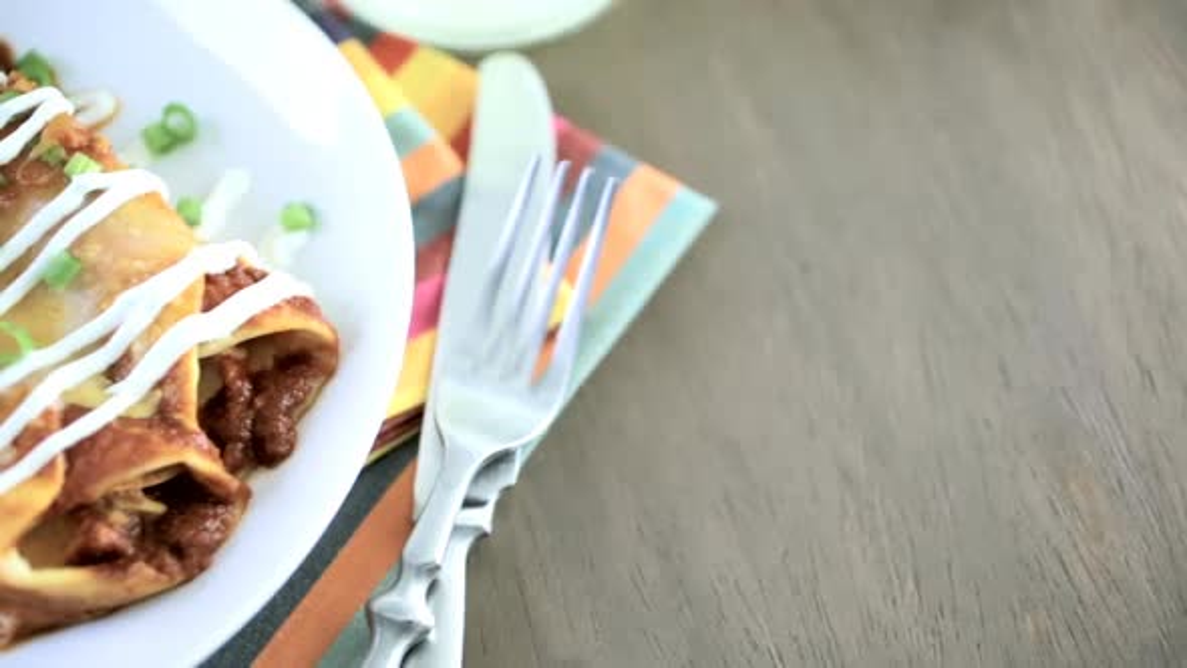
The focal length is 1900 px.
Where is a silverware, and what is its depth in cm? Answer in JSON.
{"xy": [483, 208], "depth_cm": 46.4}
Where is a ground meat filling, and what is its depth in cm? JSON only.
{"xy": [155, 530], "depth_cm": 40.1}
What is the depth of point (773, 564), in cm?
43.6
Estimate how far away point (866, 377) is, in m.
0.459
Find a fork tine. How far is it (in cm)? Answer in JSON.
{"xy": [550, 282], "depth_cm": 44.7}
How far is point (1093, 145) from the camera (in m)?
0.491
